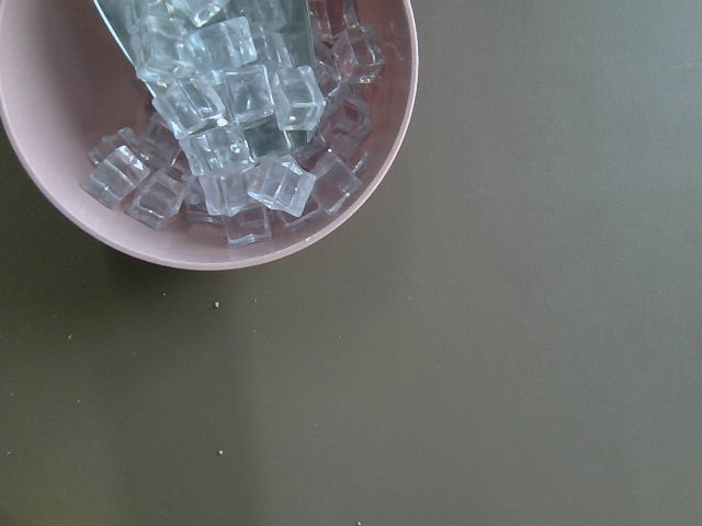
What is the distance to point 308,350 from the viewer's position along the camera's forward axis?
34.2 cm

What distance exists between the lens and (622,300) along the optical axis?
0.350 metres

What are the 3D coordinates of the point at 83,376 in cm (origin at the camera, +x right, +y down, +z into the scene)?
(-17.8, 7.7, 33.7)

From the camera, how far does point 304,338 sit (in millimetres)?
342

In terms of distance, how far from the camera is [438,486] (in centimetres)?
34.9

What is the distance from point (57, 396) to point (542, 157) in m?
0.363

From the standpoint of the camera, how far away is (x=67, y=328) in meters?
0.335

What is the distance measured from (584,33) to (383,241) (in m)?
0.197

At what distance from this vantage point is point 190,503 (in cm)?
34.2

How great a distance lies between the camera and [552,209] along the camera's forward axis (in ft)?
1.136

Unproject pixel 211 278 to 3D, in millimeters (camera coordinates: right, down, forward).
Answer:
(-94, 12, 339)

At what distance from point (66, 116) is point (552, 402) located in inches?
13.79

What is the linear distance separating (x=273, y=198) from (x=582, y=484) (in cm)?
29.3

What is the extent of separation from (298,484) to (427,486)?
88 millimetres

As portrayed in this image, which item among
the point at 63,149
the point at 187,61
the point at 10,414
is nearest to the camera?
the point at 187,61

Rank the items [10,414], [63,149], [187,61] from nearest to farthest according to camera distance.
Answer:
1. [187,61]
2. [63,149]
3. [10,414]

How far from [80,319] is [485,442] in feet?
0.936

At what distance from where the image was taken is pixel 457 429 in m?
0.348

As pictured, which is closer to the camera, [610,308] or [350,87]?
[350,87]

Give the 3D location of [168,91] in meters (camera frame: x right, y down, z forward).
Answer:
(-0.090, -0.083, 0.248)

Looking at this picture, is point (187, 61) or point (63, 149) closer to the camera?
point (187, 61)

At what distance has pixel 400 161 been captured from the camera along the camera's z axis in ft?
1.119
